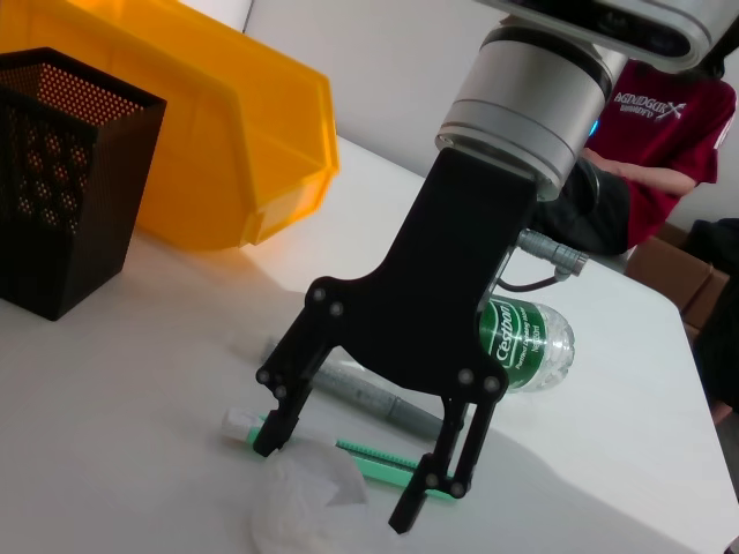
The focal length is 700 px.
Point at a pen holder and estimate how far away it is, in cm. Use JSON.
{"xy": [58, 173], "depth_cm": 32.1}
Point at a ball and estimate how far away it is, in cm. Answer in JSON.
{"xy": [303, 503], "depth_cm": 28.6}
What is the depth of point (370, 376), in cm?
42.8
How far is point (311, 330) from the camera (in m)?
0.268
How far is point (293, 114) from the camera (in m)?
0.531
